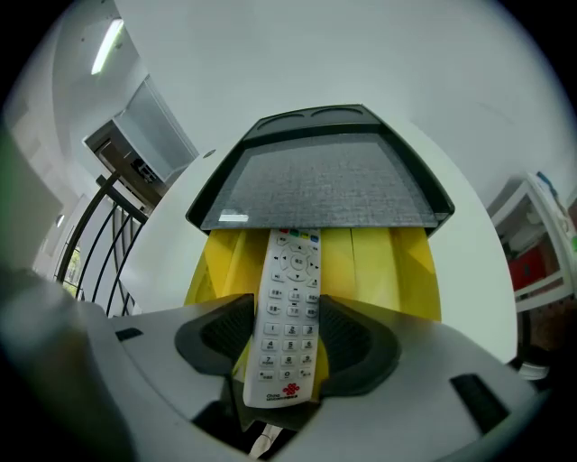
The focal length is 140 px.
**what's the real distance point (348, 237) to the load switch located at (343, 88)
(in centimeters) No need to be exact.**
I can't tell, because I don't see any load switch.

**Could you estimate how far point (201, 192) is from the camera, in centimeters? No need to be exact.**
About 13 cm.

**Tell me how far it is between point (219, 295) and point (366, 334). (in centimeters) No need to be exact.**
About 14 cm.

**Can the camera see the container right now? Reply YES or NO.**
YES.

